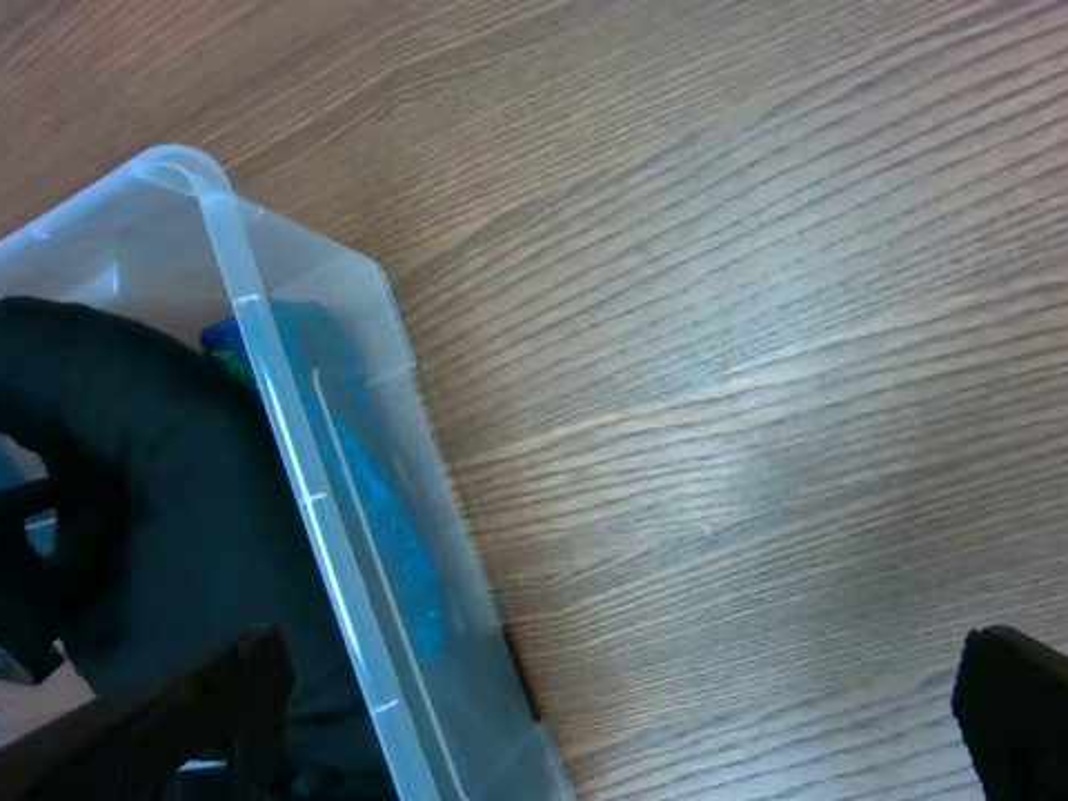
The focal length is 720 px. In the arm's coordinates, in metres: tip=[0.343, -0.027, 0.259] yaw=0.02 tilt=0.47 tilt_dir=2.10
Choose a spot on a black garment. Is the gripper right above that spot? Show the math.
Black garment: pixel (143, 426)
Where the gripper would land: (755, 458)
Offset right in the picture ≈ -0.256 m
Offset up in the picture ≈ 0.016 m
Picture right, in the arm's axes = (cos(yaw), sin(yaw)) = (cos(0.02), sin(0.02)) = (1.000, 0.020)
Picture up, in the arm's axes = (-sin(yaw), cos(yaw)) = (-0.020, 1.000)
Move = offset right × picture right + offset up × picture up = -0.256 × (1.000, 0.020) + 0.016 × (-0.020, 1.000) = (-0.256, 0.011) m
Goal = tip + move = (0.343, -0.027) + (-0.256, 0.011) = (0.087, -0.016) m
Distance to move = √((-0.256)² + 0.011²) = 0.256 m
Lined up (within 0.02 m)? 0.256 ≥ 0.02, so no
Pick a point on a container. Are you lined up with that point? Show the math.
Container: pixel (156, 248)
Where the gripper would land: (755, 458)
Offset right in the picture ≈ -0.271 m
Offset up in the picture ≈ 0.097 m
Picture right, in the arm's axes = (cos(yaw), sin(yaw)) = (cos(0.02), sin(0.02)) = (1.000, 0.020)
Picture up, in the arm's axes = (-sin(yaw), cos(yaw)) = (-0.020, 1.000)
Move = offset right × picture right + offset up × picture up = -0.271 × (1.000, 0.020) + 0.097 × (-0.020, 1.000) = (-0.273, 0.092) m
Goal = tip + move = (0.343, -0.027) + (-0.273, 0.092) = (0.070, 0.065) m
Distance to move = √((-0.273)² + 0.092²) = 0.288 m
Lined up (within 0.02 m)? 0.288 ≥ 0.02, so no
